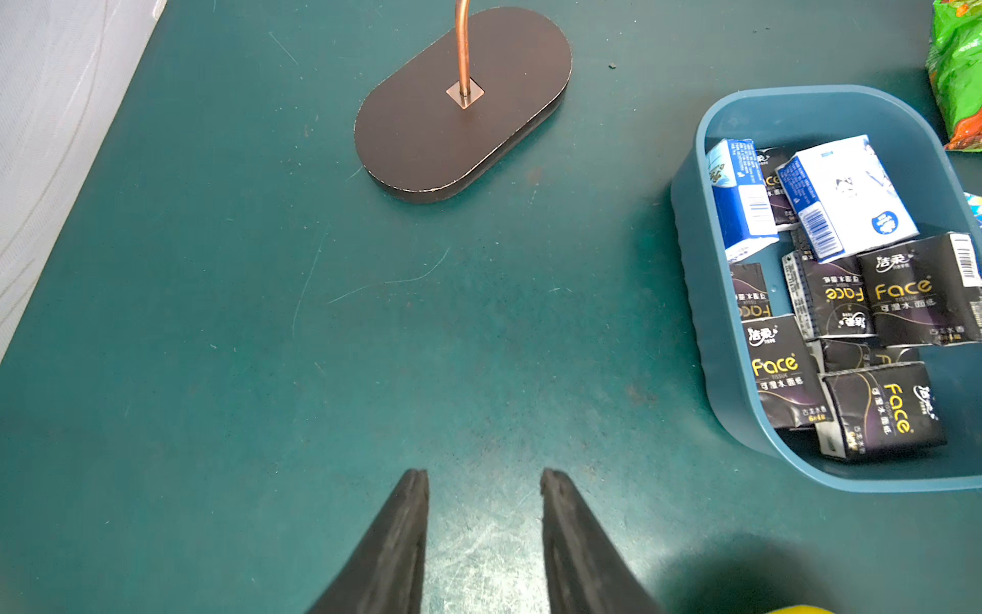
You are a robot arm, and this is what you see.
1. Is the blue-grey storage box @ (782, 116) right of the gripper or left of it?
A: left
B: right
B
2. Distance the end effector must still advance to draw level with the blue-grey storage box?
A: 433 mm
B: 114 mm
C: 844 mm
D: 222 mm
D
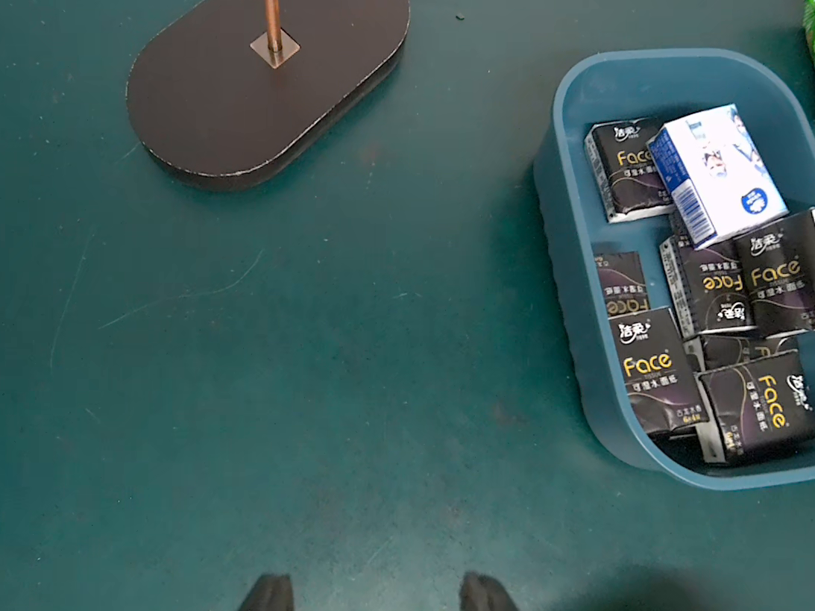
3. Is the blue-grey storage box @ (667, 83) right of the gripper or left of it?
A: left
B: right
B
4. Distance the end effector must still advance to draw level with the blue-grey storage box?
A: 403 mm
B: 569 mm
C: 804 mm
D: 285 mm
D
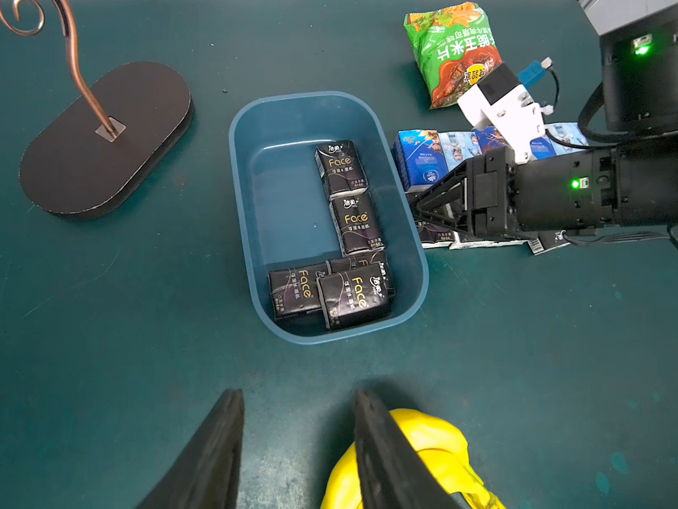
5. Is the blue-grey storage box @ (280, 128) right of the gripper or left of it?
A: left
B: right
A
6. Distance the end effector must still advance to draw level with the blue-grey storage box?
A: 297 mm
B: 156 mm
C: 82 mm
A
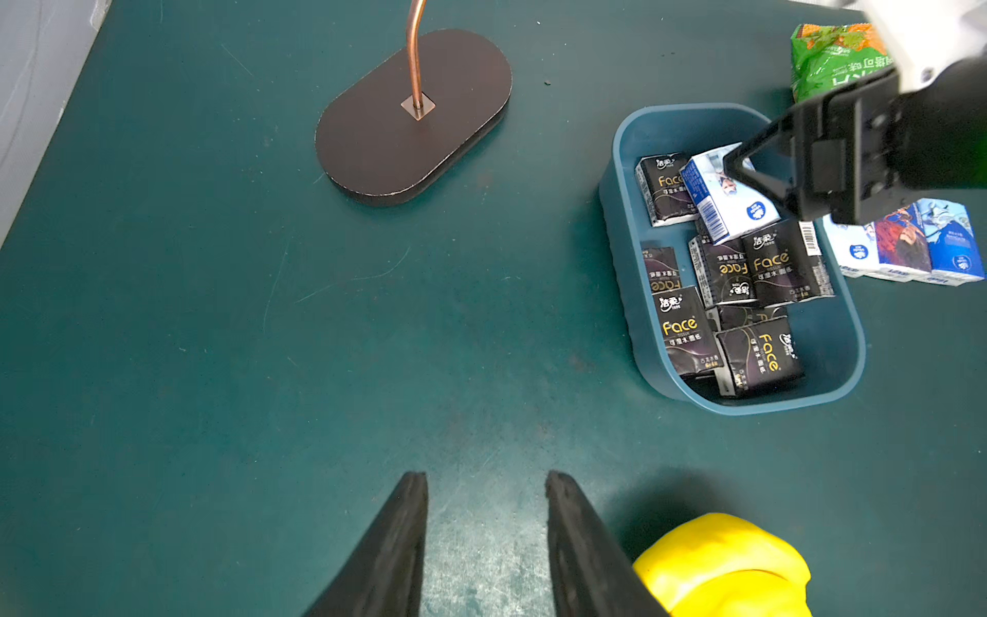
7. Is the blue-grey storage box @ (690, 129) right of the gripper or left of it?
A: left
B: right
B
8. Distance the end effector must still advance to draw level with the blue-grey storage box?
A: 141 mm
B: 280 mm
B
